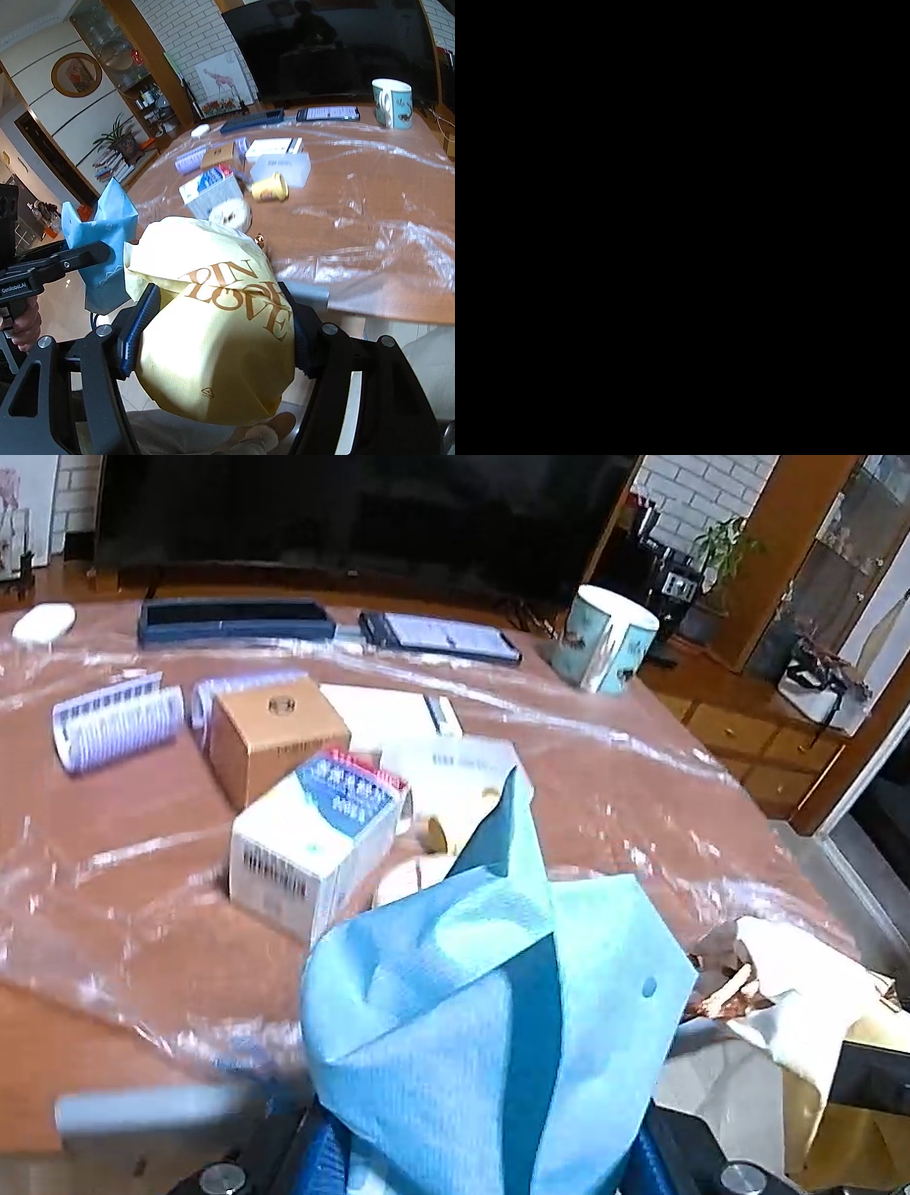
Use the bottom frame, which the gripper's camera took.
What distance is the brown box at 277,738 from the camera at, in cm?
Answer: About 27.8 centimeters from the camera.
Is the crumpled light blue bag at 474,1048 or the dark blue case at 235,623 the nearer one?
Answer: I'd say the crumpled light blue bag.
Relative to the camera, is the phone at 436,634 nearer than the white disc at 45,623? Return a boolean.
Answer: False
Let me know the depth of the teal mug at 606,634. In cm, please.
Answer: Approximately 51.0 centimeters.
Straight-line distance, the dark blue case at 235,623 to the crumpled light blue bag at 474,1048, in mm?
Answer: Estimated: 434 millimeters.
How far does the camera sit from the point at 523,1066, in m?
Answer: Approximately 0.076 meters.
